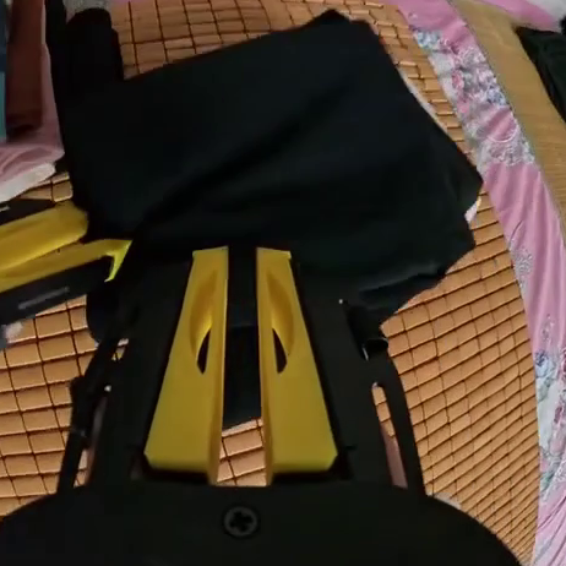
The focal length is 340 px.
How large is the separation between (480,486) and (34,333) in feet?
1.964

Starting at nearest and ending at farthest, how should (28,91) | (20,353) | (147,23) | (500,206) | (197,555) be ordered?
(197,555) → (28,91) → (20,353) → (147,23) → (500,206)

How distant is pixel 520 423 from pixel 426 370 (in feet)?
0.737

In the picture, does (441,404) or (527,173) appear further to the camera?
(527,173)

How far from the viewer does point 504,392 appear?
433 mm

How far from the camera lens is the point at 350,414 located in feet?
0.230

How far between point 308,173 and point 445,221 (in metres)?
0.126

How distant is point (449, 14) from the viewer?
51.1 cm

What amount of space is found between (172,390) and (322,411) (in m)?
0.033

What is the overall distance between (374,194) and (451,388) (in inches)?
11.52

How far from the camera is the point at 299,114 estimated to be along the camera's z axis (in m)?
0.228

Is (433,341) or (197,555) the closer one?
(197,555)

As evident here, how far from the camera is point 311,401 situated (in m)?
0.073

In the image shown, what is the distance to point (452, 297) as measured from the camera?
41.8cm

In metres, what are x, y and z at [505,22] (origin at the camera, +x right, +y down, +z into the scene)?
(0.543, -0.582, 0.564)

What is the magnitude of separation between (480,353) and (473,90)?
1.417 feet

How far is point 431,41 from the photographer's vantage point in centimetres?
48.0

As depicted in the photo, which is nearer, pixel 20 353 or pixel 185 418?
pixel 185 418

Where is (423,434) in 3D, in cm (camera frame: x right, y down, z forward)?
(17.5, 18.7, 38.9)

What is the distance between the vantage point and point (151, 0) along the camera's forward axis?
341 millimetres

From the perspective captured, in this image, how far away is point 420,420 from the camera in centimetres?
38.8

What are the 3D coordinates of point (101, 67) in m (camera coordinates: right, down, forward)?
(-0.182, -0.217, 0.274)

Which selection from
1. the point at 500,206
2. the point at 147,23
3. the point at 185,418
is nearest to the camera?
the point at 185,418
